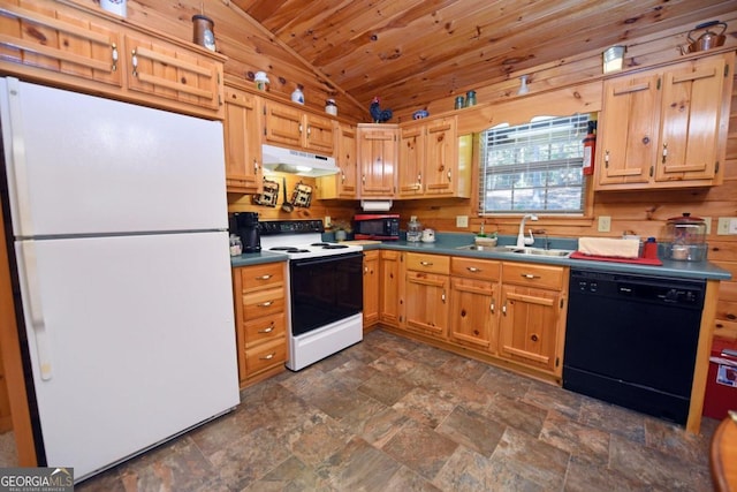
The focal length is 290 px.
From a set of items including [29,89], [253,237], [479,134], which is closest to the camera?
[29,89]

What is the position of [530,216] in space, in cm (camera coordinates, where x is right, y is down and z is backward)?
(142, -26, -256)

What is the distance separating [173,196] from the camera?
1489 mm

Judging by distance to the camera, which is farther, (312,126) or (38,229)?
(312,126)

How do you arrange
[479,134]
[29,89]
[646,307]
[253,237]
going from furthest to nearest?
[479,134]
[253,237]
[646,307]
[29,89]

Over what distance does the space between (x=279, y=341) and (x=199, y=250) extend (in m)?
0.97

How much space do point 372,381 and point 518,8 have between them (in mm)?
2901

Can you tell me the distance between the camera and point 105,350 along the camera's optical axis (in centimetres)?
134

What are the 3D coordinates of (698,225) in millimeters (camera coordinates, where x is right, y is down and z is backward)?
(2206, -139, -1947)

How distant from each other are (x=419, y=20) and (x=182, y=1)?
1.82 m

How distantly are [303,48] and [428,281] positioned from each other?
255 centimetres

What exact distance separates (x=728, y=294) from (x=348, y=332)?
2728 mm

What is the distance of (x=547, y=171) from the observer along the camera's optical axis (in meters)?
2.62

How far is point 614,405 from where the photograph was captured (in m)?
1.88

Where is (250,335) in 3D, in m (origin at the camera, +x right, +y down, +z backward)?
(-0.83, 0.63, -2.05)

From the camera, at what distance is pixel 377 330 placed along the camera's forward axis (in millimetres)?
3127

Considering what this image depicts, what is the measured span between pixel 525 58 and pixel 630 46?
694 mm

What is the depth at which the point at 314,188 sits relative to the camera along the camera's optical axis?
10.2 feet

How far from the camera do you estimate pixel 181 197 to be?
4.97 feet

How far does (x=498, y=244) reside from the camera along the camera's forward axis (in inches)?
111

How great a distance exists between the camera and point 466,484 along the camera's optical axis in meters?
1.34

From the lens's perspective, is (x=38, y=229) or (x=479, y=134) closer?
(x=38, y=229)

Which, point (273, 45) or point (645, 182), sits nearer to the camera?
point (645, 182)
